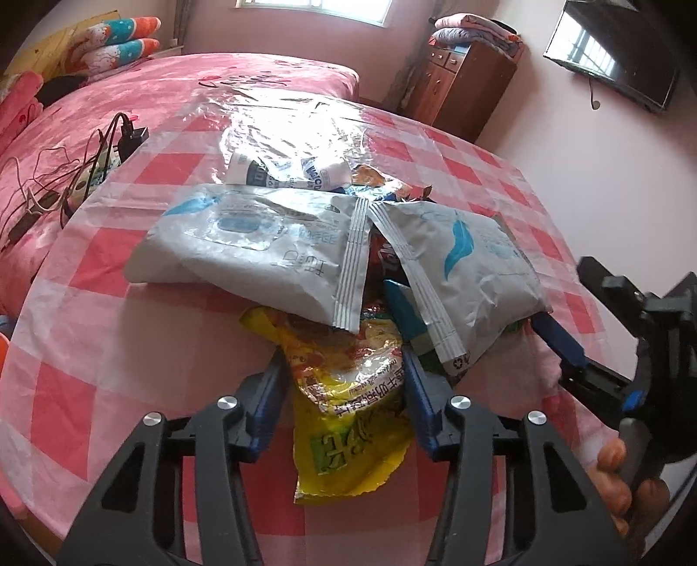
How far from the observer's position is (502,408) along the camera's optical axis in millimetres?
138

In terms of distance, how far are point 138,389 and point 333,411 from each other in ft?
0.32

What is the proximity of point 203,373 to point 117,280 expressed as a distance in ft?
0.28

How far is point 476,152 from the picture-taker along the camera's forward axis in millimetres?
411

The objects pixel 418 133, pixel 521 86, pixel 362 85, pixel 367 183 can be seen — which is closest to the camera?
pixel 367 183

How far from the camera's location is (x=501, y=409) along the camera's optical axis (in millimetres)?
138

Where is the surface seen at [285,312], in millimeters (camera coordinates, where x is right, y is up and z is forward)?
(-26, -12, 114)

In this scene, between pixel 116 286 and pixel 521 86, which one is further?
pixel 521 86

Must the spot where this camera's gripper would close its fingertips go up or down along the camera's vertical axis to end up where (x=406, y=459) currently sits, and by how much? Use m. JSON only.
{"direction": "down", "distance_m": 0.053}

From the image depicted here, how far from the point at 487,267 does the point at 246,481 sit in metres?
0.15

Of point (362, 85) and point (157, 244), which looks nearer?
point (157, 244)

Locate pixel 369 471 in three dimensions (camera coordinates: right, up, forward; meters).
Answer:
(0.010, -0.072, 0.085)

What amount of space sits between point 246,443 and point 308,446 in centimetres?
3.6

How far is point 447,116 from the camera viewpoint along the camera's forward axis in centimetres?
126.9

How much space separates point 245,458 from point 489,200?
1.169 feet

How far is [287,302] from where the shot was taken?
0.368 ft

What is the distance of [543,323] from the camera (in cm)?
15.3

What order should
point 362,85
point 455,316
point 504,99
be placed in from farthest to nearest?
point 362,85 → point 504,99 → point 455,316

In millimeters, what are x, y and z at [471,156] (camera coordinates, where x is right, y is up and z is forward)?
(218, 219, 384)

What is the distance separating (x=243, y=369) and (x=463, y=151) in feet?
1.50

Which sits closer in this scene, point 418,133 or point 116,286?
point 116,286

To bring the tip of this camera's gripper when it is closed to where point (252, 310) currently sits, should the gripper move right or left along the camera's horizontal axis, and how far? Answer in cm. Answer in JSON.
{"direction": "left", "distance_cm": 4.5}

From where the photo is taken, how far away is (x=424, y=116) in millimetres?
1480

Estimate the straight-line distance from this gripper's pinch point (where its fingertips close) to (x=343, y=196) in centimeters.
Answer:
9.1

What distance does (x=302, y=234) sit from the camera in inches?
5.29

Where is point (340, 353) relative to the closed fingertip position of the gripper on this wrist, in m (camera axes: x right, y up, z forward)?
(-0.002, 0.006, -0.021)

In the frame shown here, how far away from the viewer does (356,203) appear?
0.15 m
